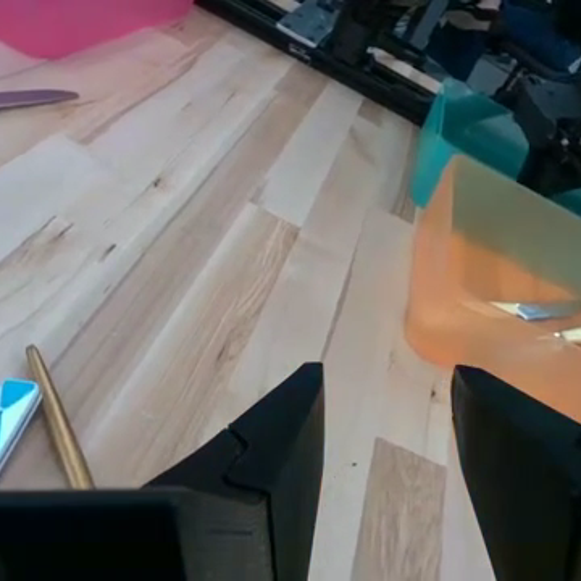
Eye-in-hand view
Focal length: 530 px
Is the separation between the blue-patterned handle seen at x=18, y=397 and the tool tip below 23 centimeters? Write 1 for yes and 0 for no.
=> 1
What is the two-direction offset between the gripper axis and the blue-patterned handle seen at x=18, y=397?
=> 14.3 centimeters to the left, then 5.7 centimeters down
